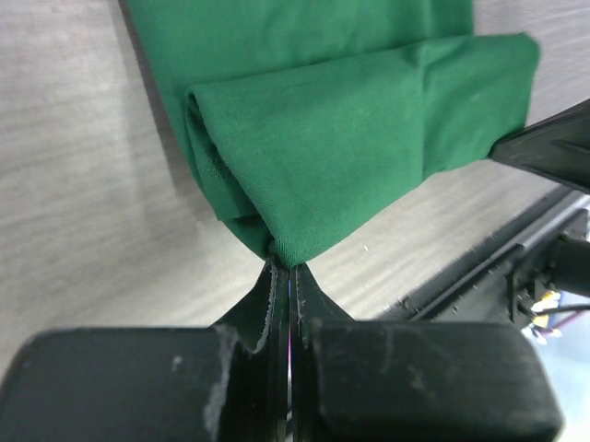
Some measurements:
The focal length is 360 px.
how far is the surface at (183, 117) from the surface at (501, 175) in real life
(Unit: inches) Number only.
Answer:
12.1
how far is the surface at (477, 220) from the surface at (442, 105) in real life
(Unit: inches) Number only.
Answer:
5.7
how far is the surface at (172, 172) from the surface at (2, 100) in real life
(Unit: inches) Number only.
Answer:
2.5
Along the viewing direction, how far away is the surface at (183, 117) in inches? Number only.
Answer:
6.2
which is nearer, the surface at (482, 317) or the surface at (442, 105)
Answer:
surface at (442, 105)
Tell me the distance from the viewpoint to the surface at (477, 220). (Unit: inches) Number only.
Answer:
13.0
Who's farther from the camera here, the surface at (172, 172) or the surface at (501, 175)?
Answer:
surface at (501, 175)
